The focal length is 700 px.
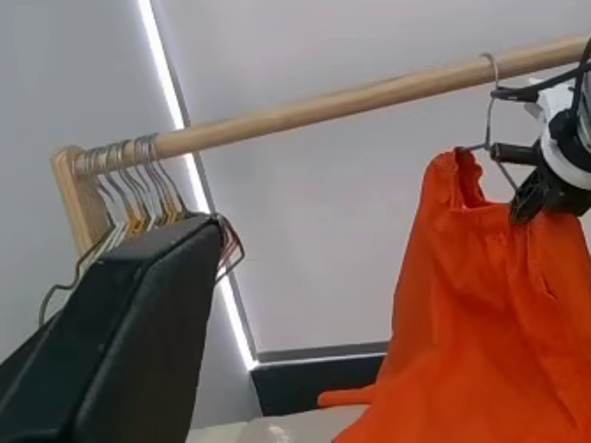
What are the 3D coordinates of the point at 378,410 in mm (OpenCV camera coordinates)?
(80, 181, 665)

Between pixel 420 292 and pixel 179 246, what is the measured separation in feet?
2.021

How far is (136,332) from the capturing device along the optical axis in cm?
7.5

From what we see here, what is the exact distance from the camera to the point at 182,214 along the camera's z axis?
0.805 meters

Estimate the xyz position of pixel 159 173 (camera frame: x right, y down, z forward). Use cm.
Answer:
(-14.7, -5.3, 79.2)

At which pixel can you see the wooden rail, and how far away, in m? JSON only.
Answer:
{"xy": [355, 101], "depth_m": 0.738}

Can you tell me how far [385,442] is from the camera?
2.038 ft

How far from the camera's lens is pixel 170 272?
8.5 centimetres

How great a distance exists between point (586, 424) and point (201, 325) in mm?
521

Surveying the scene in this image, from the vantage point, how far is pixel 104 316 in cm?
7.5

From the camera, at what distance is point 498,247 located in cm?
61.7

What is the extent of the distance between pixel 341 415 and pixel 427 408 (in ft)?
0.368

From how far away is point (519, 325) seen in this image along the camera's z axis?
604 millimetres

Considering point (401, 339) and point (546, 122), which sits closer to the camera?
point (546, 122)

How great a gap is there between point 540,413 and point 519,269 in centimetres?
12.7

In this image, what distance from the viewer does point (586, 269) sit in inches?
21.38
